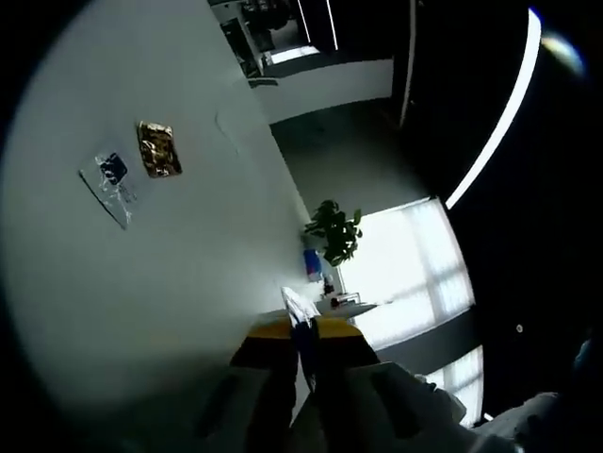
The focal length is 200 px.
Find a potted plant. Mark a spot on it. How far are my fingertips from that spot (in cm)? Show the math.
Where the fingertips would meet: pixel (301, 303), depth ~ 12.4 cm
Potted plant: pixel (332, 233), depth ~ 107.9 cm
Ahead = object depth - fingertip depth = 107.9 - 12.4 = 95.5 cm
Right of the fingertips ~ 14.9 cm
Down from the fingertips ~ -1.0 cm
Distance = sqrt(ahead**2 + right**2 + down**2) = sqrt(95.5**2 + 14.9**2 + (-1.0)**2) = 96.7 cm
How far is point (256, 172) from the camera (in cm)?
54.8
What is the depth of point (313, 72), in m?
2.152
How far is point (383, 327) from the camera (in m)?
2.181
